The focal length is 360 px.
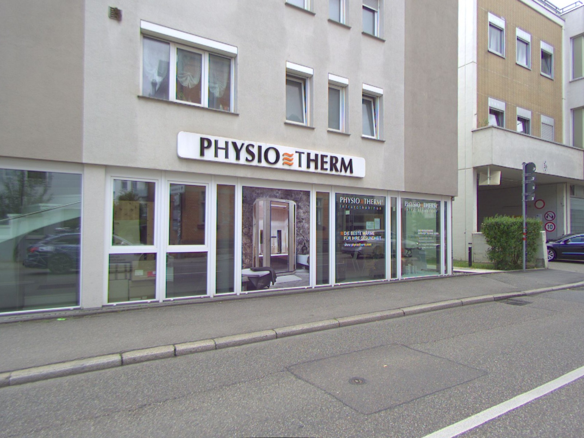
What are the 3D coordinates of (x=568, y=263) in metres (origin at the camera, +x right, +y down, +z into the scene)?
(11.44, 1.78, 15.17)

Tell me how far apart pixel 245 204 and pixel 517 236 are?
10689mm

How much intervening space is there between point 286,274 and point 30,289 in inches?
271

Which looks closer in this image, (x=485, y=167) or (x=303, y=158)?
(x=303, y=158)

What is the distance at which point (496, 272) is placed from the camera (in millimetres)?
11561

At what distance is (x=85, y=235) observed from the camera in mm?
6370

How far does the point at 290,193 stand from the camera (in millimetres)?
8839

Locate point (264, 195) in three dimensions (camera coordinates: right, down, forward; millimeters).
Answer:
(-648, -536, 8398)

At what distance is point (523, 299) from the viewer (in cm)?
838

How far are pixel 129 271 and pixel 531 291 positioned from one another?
32.2ft

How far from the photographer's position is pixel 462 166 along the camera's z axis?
16797 mm

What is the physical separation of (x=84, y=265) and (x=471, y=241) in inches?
606

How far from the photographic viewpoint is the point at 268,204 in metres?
8.46

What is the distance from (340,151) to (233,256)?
12.7 feet

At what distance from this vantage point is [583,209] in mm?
23009

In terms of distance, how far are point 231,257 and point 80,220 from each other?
3.03 m

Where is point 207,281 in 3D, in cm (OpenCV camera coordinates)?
(-181, 128, 764)

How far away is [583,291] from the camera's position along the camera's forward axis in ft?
30.5

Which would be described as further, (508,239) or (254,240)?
(508,239)

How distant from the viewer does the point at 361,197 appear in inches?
390

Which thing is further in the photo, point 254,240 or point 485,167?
point 485,167

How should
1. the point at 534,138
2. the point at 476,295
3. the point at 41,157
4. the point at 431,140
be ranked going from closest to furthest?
the point at 41,157
the point at 476,295
the point at 431,140
the point at 534,138

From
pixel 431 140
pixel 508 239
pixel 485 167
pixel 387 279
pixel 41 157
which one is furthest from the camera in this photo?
pixel 485 167
